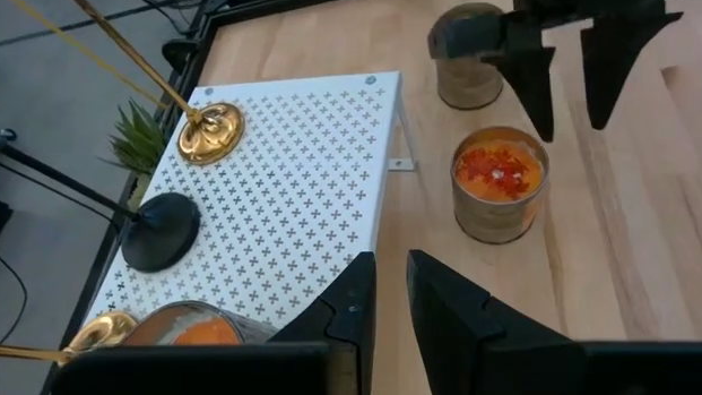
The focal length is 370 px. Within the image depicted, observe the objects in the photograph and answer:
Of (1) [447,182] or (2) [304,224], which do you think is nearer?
(2) [304,224]

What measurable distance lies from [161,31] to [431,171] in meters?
2.64

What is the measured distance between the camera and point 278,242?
26.4 cm

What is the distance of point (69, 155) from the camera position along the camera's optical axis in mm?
2091

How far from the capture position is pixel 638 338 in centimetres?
28.7

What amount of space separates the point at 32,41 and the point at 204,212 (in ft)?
12.07

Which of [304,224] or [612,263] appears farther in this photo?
[612,263]

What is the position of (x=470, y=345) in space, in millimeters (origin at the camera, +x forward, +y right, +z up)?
(61, 20, -25)

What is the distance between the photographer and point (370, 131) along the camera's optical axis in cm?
28.6

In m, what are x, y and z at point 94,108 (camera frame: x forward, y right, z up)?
(2.230, -1.572, 0.546)

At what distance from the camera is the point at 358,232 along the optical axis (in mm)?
248

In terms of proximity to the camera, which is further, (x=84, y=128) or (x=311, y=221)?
(x=84, y=128)

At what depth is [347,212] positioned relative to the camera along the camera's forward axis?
0.26 metres

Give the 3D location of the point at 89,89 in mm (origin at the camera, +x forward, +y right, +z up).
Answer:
(2329, -1670, 686)

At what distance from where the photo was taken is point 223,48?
64.1cm

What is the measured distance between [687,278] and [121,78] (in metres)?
2.74

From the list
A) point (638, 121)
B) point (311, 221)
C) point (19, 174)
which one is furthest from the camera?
point (19, 174)

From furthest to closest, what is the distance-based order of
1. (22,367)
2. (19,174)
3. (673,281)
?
1. (19,174)
2. (22,367)
3. (673,281)

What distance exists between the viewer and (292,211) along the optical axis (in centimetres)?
27.2

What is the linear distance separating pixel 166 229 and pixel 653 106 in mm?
479

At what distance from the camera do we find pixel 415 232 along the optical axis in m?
0.38

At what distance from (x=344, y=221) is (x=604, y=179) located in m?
0.27

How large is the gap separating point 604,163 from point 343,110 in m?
0.27
